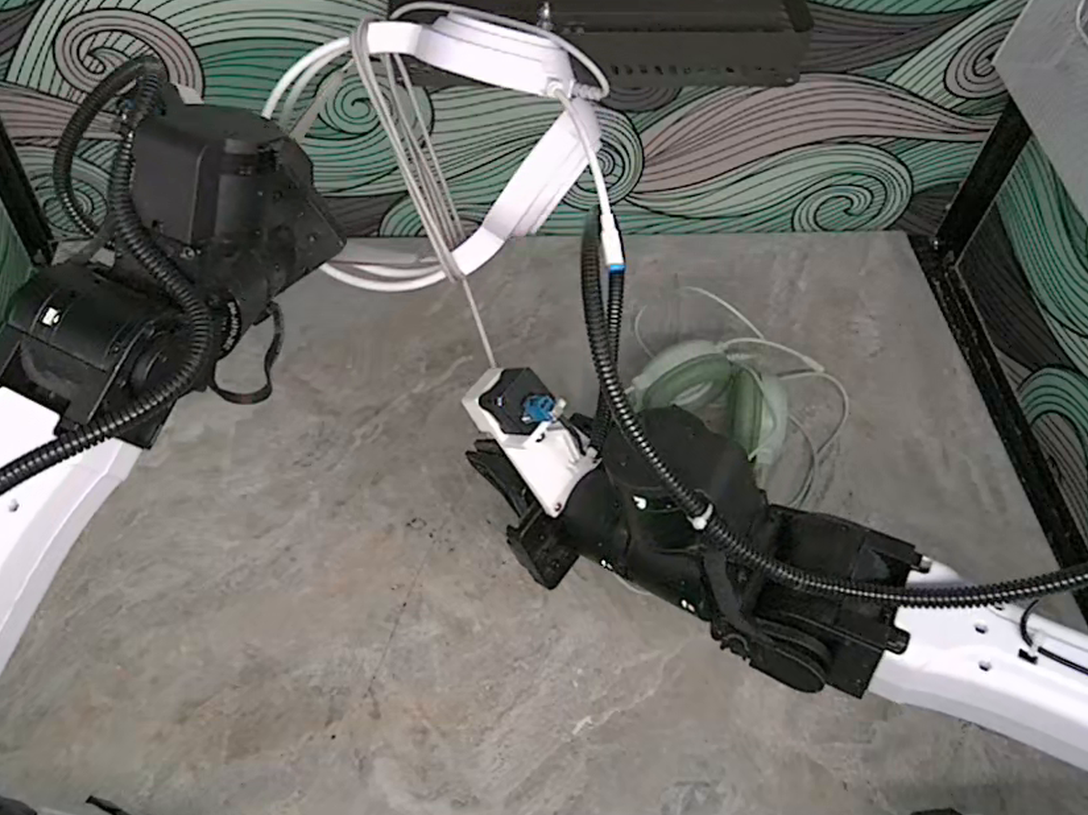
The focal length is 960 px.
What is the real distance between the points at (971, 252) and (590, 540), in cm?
94.8
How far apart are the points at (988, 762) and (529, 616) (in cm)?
41.4
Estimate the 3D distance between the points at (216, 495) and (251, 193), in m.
0.611
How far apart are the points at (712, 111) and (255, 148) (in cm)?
82.4
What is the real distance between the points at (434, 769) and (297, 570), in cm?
23.3
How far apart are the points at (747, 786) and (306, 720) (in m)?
0.386
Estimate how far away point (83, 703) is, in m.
0.859
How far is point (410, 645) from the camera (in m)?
0.906
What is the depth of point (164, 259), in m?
0.460
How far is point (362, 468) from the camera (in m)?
1.029
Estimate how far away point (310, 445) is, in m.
1.048
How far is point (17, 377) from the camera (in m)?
0.421
